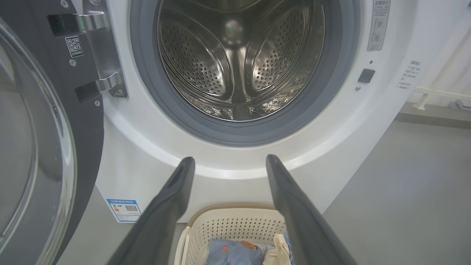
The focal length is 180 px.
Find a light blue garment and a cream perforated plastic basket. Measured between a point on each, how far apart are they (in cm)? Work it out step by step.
Light blue garment: at (229, 252), depth ≈ 38.8 cm
Cream perforated plastic basket: at (249, 223), depth ≈ 46.1 cm
Offset in the image plane ≈ 5.5 cm
Depth offset = 46.1 − 38.8 = 7.3 cm
Total distance = √(offset in the image plane² + depth offset²) = √(5.5² + 7.3²) = 9.1 cm
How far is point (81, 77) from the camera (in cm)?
20.1
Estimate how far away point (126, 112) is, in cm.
29.0
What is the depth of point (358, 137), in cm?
35.5
